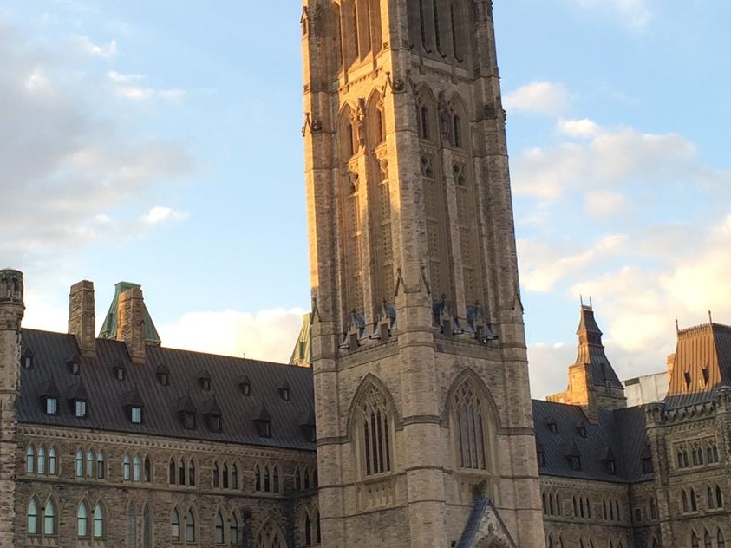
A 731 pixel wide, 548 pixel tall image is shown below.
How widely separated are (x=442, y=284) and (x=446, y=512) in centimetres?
1270

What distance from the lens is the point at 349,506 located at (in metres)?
78.1

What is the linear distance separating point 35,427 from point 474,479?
23.2m

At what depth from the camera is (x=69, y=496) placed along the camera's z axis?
73.7 metres

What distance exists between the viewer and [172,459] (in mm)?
78909

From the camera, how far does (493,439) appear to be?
78.3 meters

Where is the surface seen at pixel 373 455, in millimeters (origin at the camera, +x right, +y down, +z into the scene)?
(342, 9696, 77768)

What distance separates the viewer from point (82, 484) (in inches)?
2929

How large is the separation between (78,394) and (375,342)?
16.3 m

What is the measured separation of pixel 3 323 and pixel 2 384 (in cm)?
293

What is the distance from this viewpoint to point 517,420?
261 feet

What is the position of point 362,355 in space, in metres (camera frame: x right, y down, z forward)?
(-0.25, 4.42, 79.18)

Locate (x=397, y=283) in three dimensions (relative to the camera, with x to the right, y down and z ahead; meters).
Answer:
(1.66, 0.53, 77.82)

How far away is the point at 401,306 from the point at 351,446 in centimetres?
835

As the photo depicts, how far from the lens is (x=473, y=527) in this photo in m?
74.9

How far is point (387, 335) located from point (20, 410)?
1985 cm

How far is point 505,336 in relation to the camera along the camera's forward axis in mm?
80482

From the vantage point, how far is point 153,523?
76.8m
